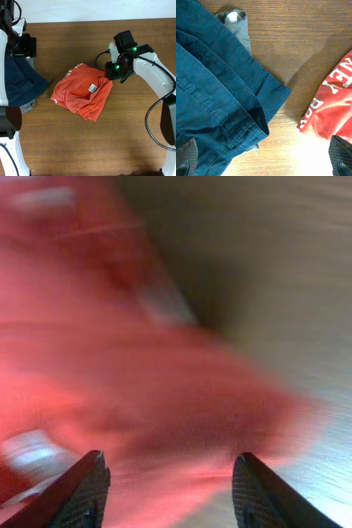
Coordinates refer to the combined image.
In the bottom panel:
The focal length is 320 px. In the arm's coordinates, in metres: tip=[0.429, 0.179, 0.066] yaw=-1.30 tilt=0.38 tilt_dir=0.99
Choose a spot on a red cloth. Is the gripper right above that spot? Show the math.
Red cloth: at (55, 371)
Going straight down, the gripper lands at: (197, 415)
Gap right in the image ~ -0.062 m
Gap up in the image ~ 0.018 m
Image right, in the arm's axes = (cos(yaw), sin(yaw)) = (cos(-1.30), sin(-1.30)) = (0.267, -0.964)
Image up, in the arm's axes = (-sin(yaw), cos(yaw)) = (0.964, 0.267)
Move = gap right * image right + gap up * image up = -0.062 * (0.267, -0.964) + 0.018 * (0.964, 0.267) = (0.001, 0.065) m
Goal = tip + move = (0.429, 0.179) + (0.001, 0.065) = (0.430, 0.244) m
Length of the move = sqrt(0.001**2 + 0.065**2) = 0.065 m
Lined up (within 0.02 m)? 0.065 >= 0.02, so no
